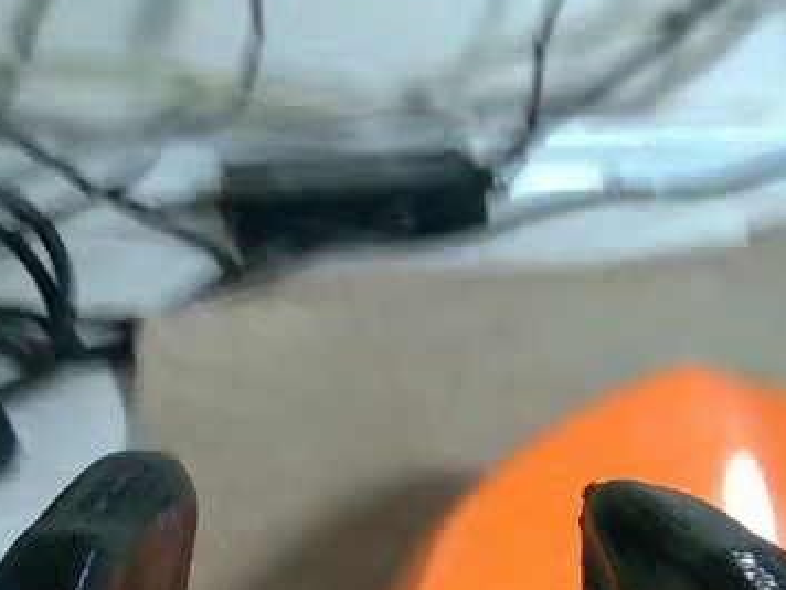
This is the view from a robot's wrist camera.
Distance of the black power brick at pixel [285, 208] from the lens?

43.6 centimetres.

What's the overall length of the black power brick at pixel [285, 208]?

13.7 centimetres.

